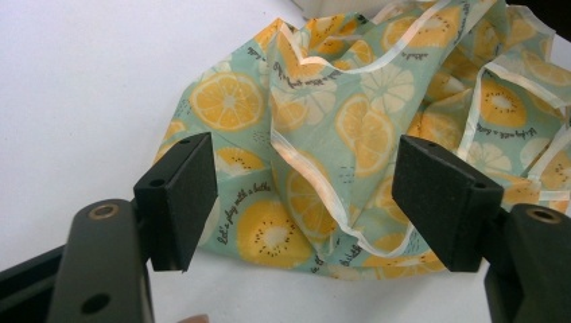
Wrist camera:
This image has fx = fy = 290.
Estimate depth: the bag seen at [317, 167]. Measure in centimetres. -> approximately 15.0 cm
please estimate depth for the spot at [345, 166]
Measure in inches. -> approximately 6.1 in
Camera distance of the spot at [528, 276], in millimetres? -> approximately 57 mm
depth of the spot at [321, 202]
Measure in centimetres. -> approximately 16.2 cm
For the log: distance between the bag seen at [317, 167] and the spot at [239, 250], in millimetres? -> approximately 65 mm
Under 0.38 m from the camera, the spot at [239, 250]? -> yep
